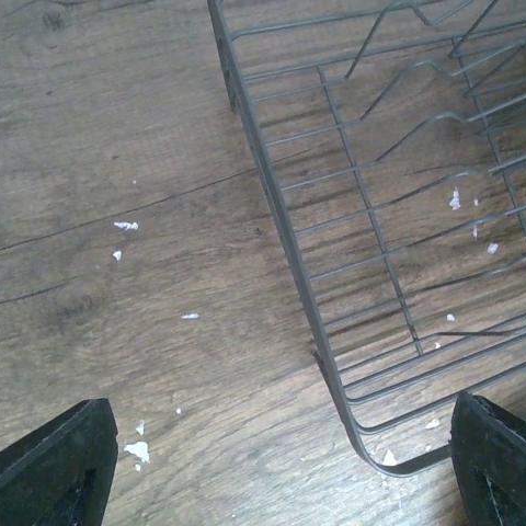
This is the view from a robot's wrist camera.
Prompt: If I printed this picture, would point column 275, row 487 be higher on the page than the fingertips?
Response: no

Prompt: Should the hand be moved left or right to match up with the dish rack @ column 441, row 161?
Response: right

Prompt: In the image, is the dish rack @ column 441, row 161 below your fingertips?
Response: no

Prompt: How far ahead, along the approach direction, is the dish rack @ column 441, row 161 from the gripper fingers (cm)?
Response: 25.1

